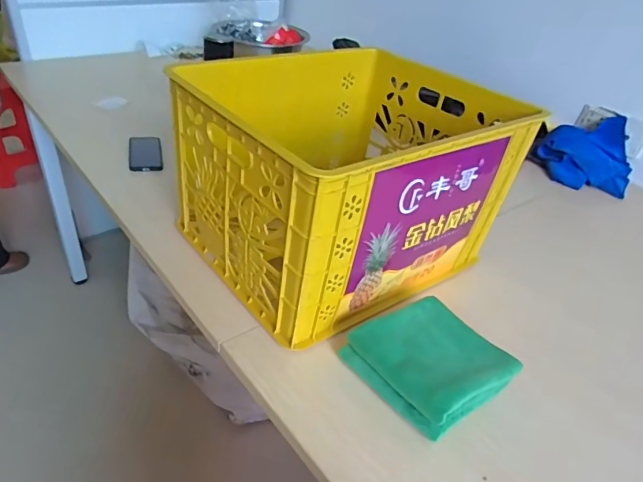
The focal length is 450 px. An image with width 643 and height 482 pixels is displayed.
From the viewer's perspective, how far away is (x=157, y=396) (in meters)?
1.636

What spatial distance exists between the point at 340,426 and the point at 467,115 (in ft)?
2.003

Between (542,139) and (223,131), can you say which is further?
(542,139)

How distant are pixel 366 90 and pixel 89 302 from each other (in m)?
1.706

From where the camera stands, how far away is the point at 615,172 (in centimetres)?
142.5

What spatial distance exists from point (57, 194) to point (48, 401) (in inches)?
39.96

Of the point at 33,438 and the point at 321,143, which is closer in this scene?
the point at 321,143

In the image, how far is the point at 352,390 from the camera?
0.599 metres

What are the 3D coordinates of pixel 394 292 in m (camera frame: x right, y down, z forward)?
(0.120, 0.087, 0.774)

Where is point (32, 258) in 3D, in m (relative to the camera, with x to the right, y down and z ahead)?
(-1.345, 0.076, 1.976)

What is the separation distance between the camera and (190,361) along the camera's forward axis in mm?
1373

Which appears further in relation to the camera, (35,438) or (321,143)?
(35,438)

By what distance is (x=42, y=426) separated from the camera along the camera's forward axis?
1.942 m

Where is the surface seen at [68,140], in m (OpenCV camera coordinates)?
(-1.080, -0.429, 1.862)

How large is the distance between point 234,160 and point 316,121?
1.491 ft

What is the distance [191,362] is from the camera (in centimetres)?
137.1

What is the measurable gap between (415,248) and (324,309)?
0.580 ft

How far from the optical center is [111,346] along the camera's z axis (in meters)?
2.093

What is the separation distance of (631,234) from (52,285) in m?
2.190

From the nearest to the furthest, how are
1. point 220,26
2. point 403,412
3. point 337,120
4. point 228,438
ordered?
point 403,412, point 337,120, point 228,438, point 220,26

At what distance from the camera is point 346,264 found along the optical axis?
0.606 m

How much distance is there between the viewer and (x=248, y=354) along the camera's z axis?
0.629 meters

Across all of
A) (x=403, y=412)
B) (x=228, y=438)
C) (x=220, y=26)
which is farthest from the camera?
(x=220, y=26)
